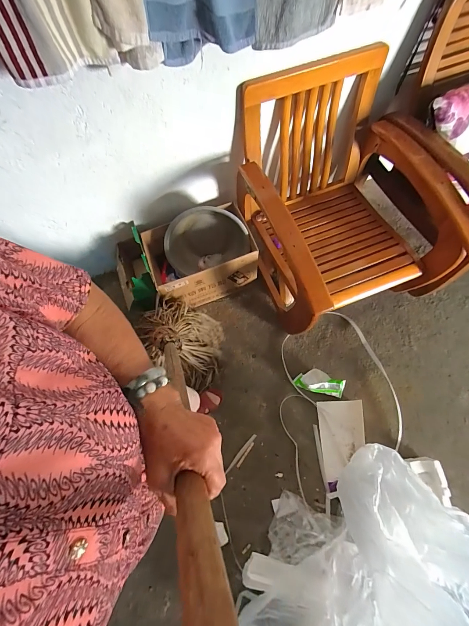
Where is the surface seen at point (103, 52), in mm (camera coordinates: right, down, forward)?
(-295, -586, 626)

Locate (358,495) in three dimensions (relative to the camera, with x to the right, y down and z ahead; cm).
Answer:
(39.2, 57.7, 91.8)

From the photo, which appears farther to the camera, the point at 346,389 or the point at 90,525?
the point at 346,389

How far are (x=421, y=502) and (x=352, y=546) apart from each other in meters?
0.261

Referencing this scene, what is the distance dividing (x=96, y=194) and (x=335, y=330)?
1156 millimetres

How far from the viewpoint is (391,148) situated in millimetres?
1129

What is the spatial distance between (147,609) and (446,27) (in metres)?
2.301

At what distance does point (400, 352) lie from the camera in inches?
52.14

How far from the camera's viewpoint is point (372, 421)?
1.196m

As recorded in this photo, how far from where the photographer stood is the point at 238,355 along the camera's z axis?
51.85 inches

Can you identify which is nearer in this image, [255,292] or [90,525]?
[90,525]

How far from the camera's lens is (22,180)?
34.94 inches

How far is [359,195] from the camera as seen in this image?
1.354 meters

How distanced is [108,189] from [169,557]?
1399 millimetres

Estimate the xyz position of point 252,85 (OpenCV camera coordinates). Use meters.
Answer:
(0.058, -0.728, 0.893)

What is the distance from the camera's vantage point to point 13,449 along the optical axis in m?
0.190

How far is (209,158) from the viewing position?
3.670 feet

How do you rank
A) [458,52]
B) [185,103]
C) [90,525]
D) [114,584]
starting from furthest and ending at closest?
[458,52], [185,103], [114,584], [90,525]

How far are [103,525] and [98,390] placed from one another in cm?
10.5

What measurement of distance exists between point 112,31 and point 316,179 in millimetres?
1099

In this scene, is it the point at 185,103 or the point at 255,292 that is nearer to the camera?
the point at 185,103

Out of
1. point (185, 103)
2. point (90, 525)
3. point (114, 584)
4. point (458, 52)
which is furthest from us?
point (458, 52)

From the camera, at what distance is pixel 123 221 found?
1222 mm
